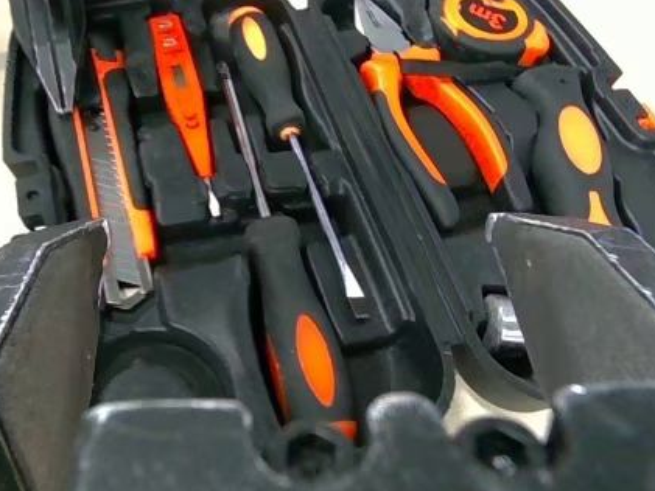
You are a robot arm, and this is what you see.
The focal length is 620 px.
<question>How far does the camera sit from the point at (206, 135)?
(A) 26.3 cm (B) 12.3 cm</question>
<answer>A</answer>
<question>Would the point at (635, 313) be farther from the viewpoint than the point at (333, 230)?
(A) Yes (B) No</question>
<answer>B</answer>
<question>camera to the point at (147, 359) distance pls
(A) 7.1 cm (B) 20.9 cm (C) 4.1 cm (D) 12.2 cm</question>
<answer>B</answer>
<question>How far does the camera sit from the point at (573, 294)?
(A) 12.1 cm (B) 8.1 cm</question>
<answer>B</answer>
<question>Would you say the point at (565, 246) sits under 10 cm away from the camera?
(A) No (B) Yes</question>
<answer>B</answer>
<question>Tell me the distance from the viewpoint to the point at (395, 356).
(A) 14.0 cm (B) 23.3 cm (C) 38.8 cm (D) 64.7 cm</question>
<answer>B</answer>
